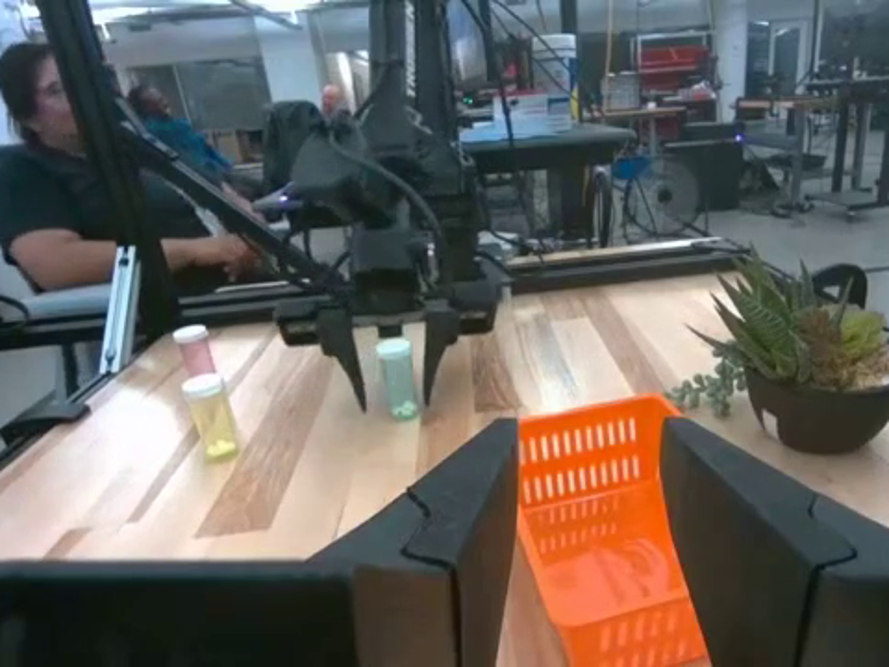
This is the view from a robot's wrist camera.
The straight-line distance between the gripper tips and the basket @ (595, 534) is 25.2cm.
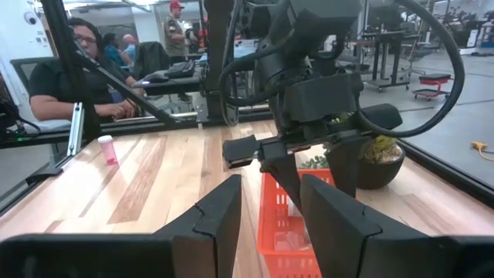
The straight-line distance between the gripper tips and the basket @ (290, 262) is 16.2cm.
